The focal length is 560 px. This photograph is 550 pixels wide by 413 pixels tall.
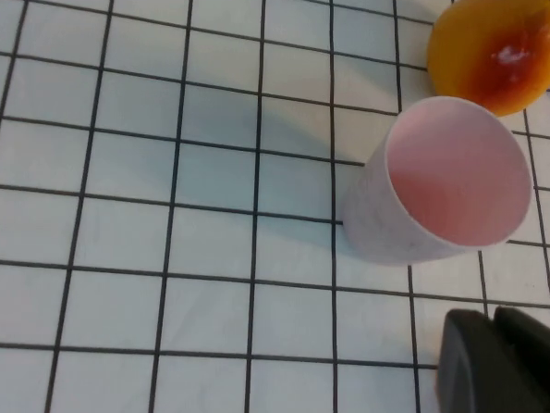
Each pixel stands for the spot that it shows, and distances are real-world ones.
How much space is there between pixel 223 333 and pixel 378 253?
10.1cm

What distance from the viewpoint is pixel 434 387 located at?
336mm

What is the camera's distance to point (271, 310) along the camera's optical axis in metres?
0.326

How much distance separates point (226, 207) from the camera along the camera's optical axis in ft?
1.119

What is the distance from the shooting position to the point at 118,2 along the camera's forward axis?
1.222 ft

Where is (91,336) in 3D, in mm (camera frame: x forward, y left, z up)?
(298, 97, -68)

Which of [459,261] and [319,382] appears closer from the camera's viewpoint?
[319,382]

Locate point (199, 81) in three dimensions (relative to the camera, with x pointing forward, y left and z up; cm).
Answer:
(36.7, 4.9, 8.2)

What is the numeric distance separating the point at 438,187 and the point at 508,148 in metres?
0.059

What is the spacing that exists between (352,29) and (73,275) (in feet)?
0.849

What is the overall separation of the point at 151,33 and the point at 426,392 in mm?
282

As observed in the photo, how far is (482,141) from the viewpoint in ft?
1.018

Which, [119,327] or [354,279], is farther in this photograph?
[354,279]

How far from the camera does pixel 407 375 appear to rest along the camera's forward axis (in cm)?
33.4

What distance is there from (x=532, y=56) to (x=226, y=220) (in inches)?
7.94

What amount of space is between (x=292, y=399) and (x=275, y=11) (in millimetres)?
261

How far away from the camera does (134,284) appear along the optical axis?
31.2cm

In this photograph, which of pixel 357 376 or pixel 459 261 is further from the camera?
pixel 459 261

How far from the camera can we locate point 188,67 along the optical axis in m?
0.368

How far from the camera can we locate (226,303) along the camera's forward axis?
321 mm

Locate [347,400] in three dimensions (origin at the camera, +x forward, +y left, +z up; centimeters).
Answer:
(32.0, -4.1, -11.0)
